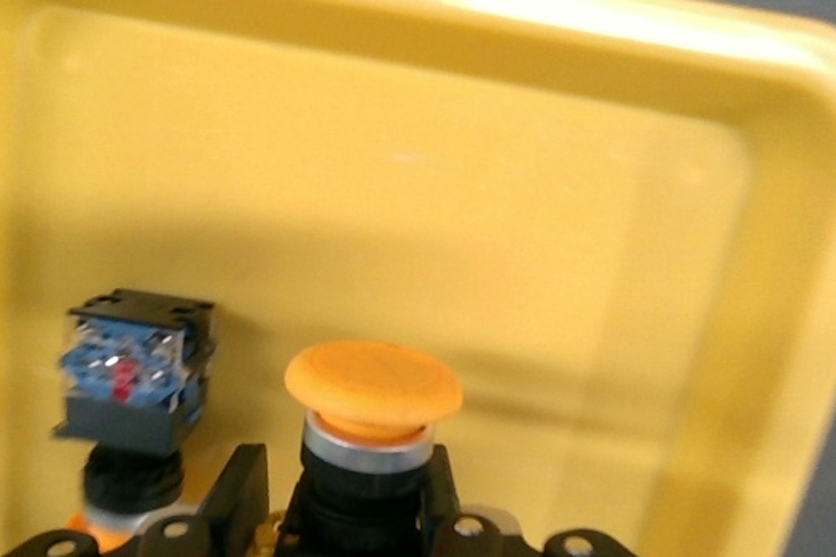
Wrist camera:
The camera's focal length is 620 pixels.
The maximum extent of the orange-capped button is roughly 3.9 cm.
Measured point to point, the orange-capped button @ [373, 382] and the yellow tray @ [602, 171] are 9.9 cm apart.
